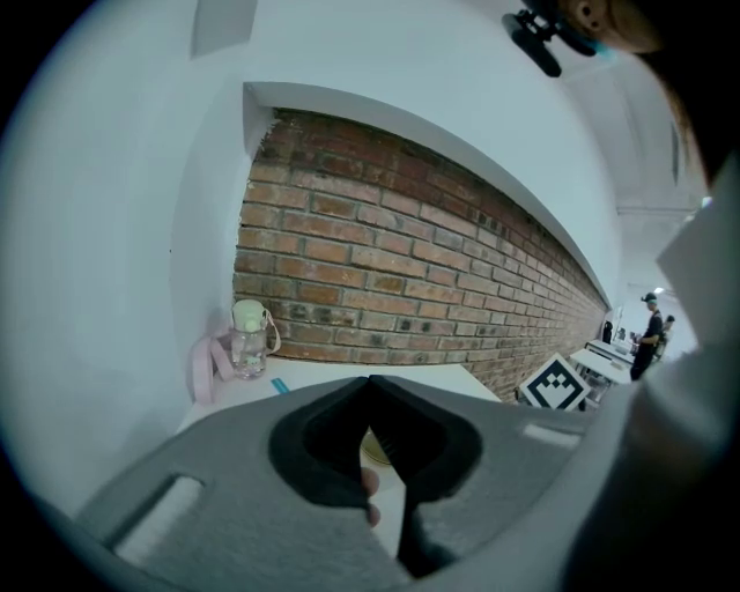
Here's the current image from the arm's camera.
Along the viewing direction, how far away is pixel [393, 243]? 480 millimetres
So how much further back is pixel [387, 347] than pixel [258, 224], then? 166 millimetres
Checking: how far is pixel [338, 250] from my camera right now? 446 millimetres
